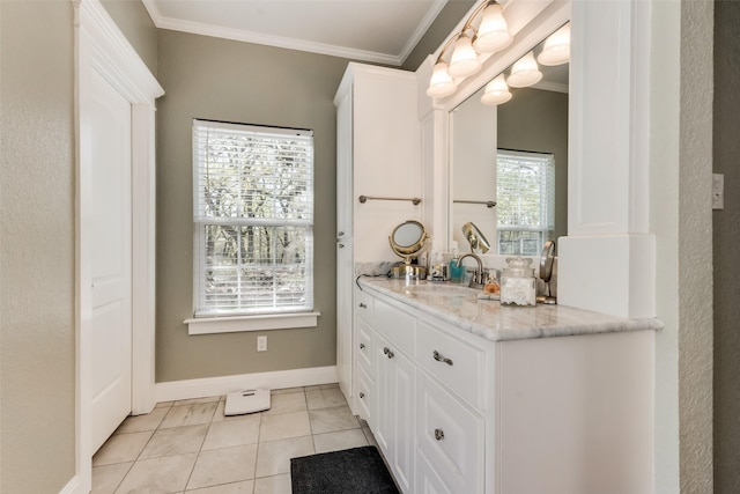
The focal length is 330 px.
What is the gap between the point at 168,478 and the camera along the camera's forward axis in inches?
62.6

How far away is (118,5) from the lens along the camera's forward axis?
5.79ft

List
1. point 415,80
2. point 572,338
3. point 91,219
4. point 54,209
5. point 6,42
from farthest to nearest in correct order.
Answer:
point 415,80 > point 91,219 > point 54,209 > point 6,42 > point 572,338

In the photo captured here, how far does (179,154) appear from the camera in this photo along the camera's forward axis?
2395 millimetres

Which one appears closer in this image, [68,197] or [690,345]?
[690,345]

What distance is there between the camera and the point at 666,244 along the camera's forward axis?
3.13 ft

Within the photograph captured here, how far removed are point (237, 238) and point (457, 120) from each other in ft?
5.70

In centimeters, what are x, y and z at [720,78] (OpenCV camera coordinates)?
(109, -52, 104)

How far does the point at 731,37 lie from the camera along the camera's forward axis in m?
1.06

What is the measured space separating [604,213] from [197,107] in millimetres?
2575

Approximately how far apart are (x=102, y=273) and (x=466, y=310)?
6.38 ft

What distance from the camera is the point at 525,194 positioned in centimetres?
148

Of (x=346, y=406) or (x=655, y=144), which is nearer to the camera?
(x=655, y=144)

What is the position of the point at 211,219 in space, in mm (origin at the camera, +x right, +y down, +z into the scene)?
(-1166, -203, 2451)

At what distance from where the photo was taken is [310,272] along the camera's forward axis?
2.65 metres

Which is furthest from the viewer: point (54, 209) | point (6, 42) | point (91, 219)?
point (91, 219)

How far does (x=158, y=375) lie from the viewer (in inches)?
93.4

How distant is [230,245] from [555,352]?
2246 mm

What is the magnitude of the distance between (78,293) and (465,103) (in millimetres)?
2098

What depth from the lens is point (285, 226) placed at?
8.51 ft

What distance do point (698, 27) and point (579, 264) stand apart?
0.75 meters

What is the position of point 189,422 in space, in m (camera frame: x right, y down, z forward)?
(-1.13, 1.10, 2.09)
